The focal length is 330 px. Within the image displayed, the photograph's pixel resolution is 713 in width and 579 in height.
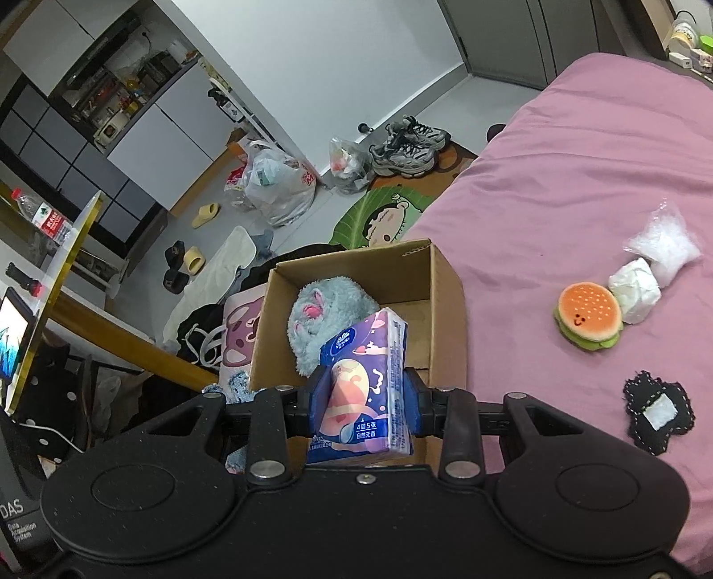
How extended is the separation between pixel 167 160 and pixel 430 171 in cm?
173.7

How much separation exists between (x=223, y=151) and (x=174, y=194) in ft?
1.460

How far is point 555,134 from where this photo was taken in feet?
1.050

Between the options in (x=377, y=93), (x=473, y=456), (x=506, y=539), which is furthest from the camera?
(x=377, y=93)

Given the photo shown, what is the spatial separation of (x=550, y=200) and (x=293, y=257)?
91.2cm

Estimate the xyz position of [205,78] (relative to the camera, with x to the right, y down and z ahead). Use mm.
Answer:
(-1010, -1358, 1587)

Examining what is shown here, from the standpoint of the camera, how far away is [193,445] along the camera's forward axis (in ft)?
0.199

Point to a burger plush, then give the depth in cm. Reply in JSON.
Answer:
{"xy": [588, 316], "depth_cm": 20.8}

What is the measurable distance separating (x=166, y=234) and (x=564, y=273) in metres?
2.362

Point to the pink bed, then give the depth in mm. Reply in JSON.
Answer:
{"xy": [579, 178], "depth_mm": 283}

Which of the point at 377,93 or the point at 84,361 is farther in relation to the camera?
the point at 377,93

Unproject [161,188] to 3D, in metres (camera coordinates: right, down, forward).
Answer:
(-1.373, -0.716, 1.851)

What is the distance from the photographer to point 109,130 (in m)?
1.420

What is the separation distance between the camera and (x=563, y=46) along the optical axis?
2.477ft

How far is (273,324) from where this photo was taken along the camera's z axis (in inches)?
11.21

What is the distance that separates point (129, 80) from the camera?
1.504 meters

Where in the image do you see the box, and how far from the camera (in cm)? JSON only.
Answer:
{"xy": [445, 275], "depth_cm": 24.3}

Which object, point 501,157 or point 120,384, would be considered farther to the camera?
point 120,384

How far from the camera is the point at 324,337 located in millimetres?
264

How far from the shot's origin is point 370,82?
1.096 meters
